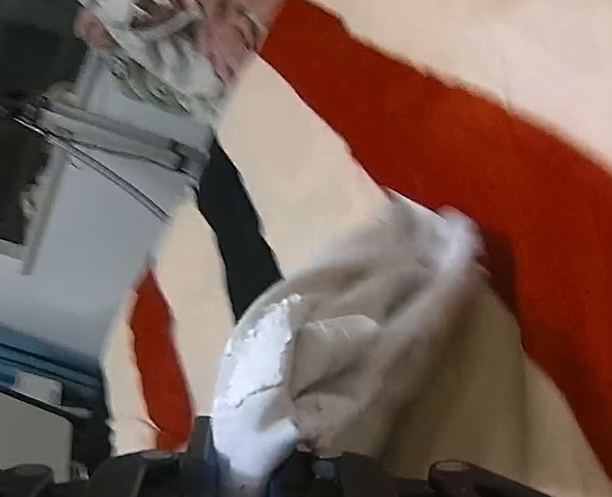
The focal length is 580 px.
the spot at (132, 187) camera range (feet): 5.2
range to the spot at (327, 118) (feet): 1.6
viewer distance to the spot at (512, 389) (feet): 0.8
deeper of the spot at (13, 201) and the spot at (601, 316): spot at (13, 201)
the spot at (53, 54) depth estimate (feet): 5.5
